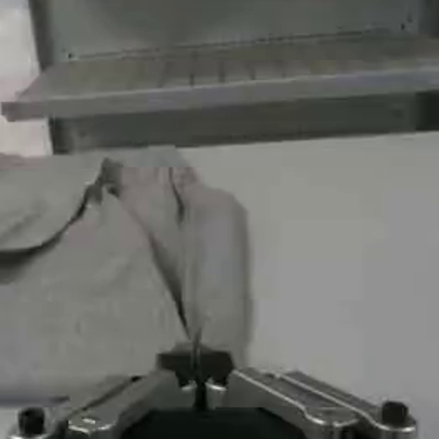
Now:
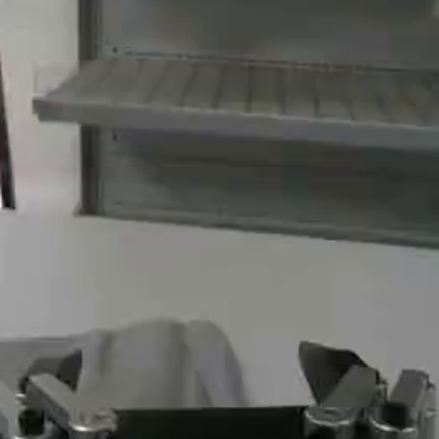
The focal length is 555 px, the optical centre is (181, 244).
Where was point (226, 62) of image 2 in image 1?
[172, 51]
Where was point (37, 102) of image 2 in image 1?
[4, 104]
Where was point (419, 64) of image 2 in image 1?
[344, 27]
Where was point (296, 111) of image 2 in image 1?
[232, 79]
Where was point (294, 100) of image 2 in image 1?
[231, 72]
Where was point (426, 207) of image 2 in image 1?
hidden
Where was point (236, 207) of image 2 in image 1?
hidden
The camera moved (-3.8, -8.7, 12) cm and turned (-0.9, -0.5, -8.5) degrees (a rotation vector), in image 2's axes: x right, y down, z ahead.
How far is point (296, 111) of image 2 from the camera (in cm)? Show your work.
In image 1: (232, 79)
Lens distortion: small
With the camera's turn undone = (232, 79) rotated by (0.9, 0.5, 8.5) degrees = (262, 79)
Shift in x = 262 − 296 = -34 px
Pixels from centre = 262 − 181 = 81 px
Depth = (focal length × move right − pixels from centre × move ahead) ÷ shift = (555 × (-3.8) − 81 × 12) ÷ (-34) = (-2109 − 972) ÷ (-34) = -3081 ÷ (-34) = 90.6 cm
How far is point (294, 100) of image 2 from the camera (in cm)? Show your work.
In image 1: (231, 72)
Lens distortion: small
With the camera's turn undone = (231, 72) rotated by (0.9, 0.5, 8.5) degrees = (262, 72)
Shift in x = 262 − 294 = -32 px
Pixels from centre = 262 − 181 = 81 px
Depth = (focal length × move right − pixels from centre × move ahead) ÷ shift = (555 × (-3.8) − 81 × 12) ÷ (-32) = (-2109 − 972) ÷ (-32) = -3081 ÷ (-32) = 96.3 cm
